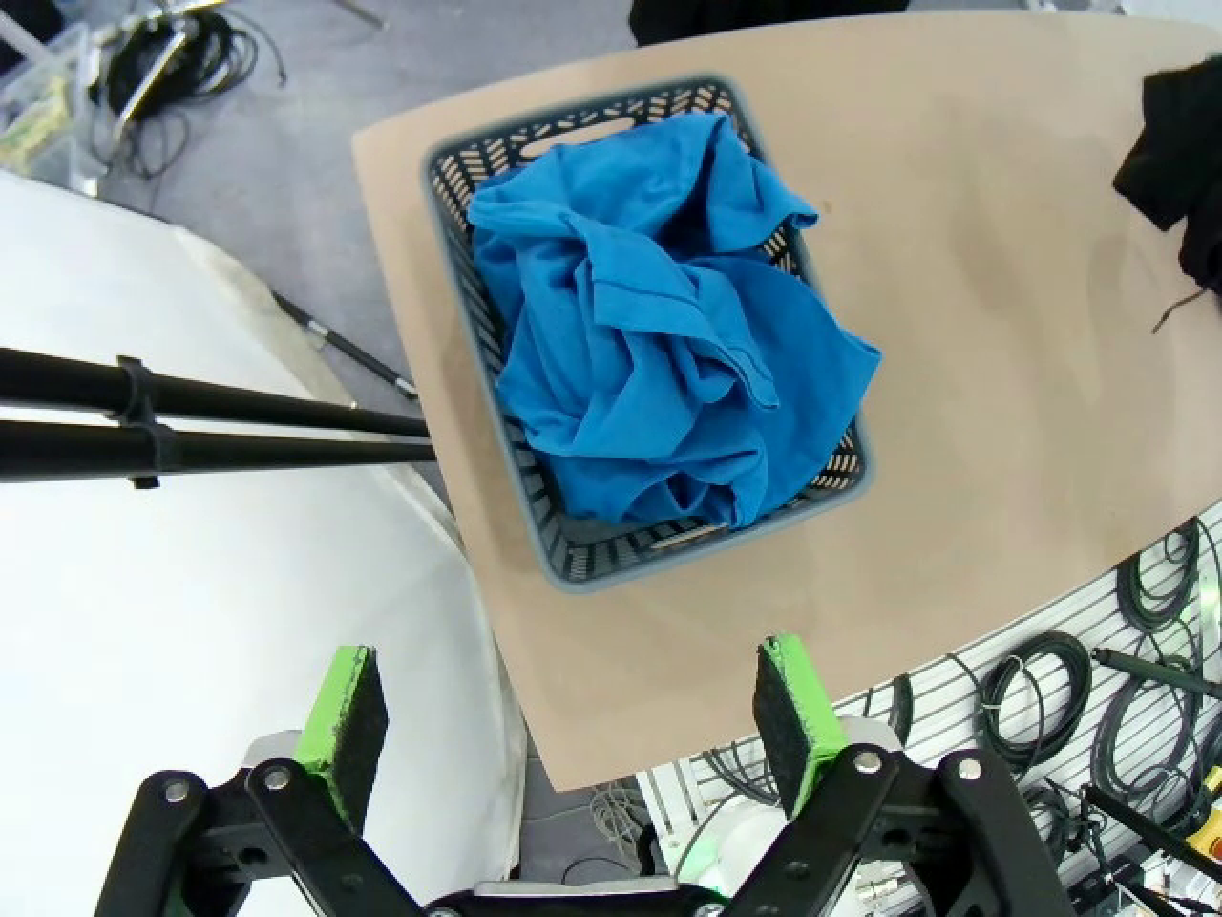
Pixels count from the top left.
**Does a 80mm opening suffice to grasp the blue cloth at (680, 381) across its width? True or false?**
false

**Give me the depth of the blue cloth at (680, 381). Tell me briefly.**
Relative to the camera, the blue cloth at (680, 381) sits at a depth of 38.2cm.

